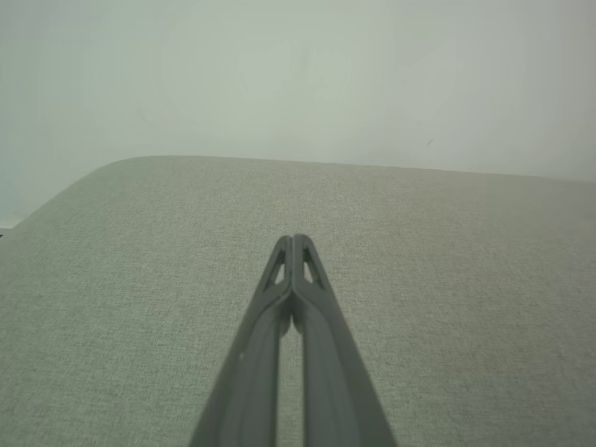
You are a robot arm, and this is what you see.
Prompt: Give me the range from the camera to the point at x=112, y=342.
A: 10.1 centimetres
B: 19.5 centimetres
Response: B

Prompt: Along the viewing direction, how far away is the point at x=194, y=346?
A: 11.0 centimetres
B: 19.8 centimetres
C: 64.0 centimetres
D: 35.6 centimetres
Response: B

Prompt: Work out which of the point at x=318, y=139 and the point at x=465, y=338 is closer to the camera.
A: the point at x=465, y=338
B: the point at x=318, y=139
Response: A

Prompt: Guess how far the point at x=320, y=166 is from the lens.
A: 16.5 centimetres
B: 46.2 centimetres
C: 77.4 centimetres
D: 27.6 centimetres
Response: B

